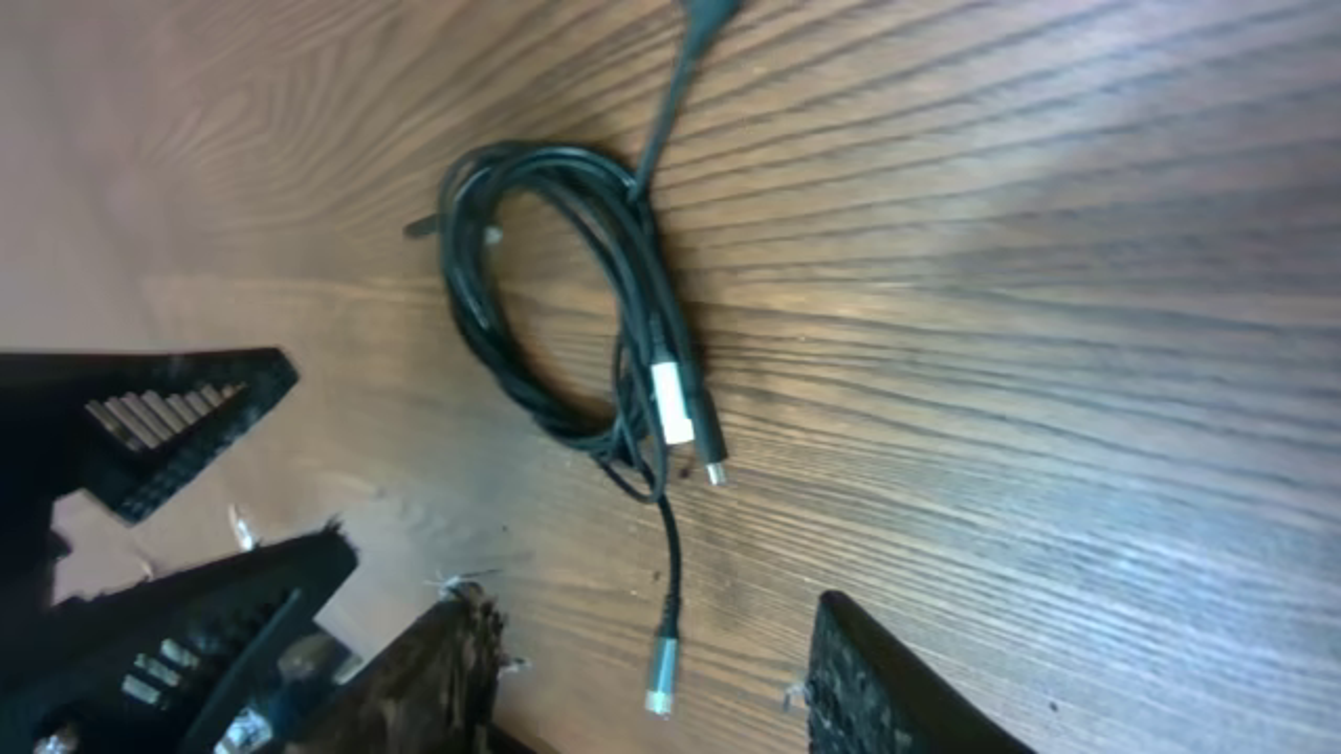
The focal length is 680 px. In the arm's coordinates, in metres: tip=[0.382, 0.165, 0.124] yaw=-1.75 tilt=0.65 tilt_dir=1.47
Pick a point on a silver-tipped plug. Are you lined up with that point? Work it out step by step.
Silver-tipped plug: at (667, 646)
Going straight down, the gripper lands at: (957, 327)
Error right in the picture ≈ -0.086 m
Error up in the picture ≈ -0.170 m
Picture right, in the arm's axes = (cos(yaw), sin(yaw)) = (cos(-1.75), sin(-1.75)) = (-0.178, -0.984)
Picture up, in the arm's axes = (-sin(yaw), cos(yaw)) = (0.984, -0.178)
Move = error right × picture right + error up × picture up = -0.086 × (-0.178, -0.984) + (-0.170) × (0.984, -0.178) = (-0.152, 0.115) m
Goal = tip + move = (0.382, 0.165) + (-0.152, 0.115) = (0.230, 0.280) m
Distance to move = √((-0.152)² + 0.115²) = 0.191 m
Lined up (within 0.02 m)? 0.191 ≥ 0.02, so no
